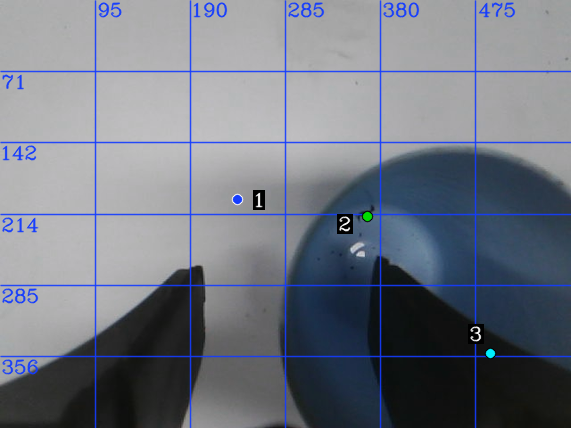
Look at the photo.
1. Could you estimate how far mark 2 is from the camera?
17.2 cm.
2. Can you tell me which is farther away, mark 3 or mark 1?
Mark 1.
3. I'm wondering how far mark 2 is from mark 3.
9.6 cm.
